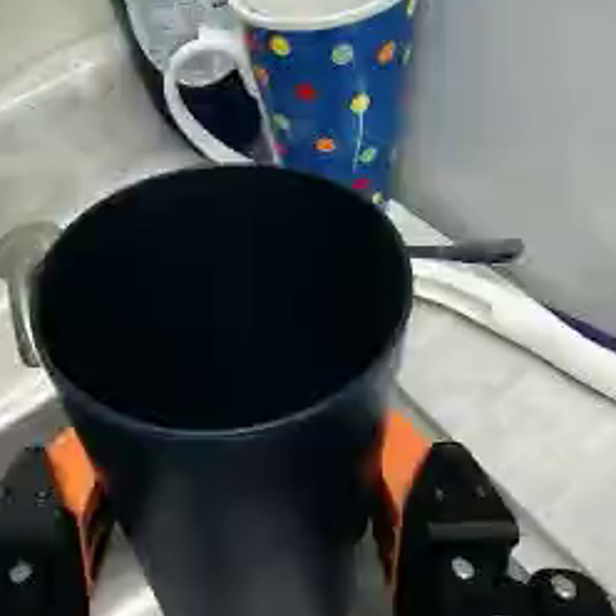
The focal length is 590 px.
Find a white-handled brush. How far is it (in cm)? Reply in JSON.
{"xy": [614, 376], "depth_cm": 26.3}
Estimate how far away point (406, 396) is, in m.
0.295
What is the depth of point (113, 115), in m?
0.389
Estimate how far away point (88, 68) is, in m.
0.365
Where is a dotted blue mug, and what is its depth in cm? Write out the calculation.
Location: (334, 75)
Edges: (191, 37), (405, 70)
Apparent size = sqrt((405 - 191)^2 + (70 - 37)^2) = 217 px
Actual size ≈ 10.2 cm
Distance from the camera = focal length * actual size / apparent size = 590 * 10.2 / 217 = 27.7 cm
